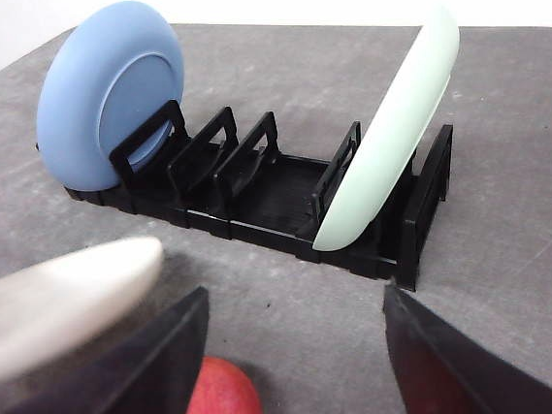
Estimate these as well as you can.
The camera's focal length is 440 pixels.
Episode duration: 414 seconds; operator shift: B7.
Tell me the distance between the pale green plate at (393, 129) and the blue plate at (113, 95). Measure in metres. 0.281
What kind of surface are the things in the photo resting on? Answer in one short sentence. They are resting on a flat, grey surface.
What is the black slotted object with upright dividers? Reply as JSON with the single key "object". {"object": "dish rack"}
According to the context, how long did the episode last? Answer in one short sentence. The episode lasted 414 seconds.
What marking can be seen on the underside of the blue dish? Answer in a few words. A raised circular ring
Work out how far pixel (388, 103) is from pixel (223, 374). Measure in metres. 0.182
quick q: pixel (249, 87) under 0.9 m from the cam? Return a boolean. True
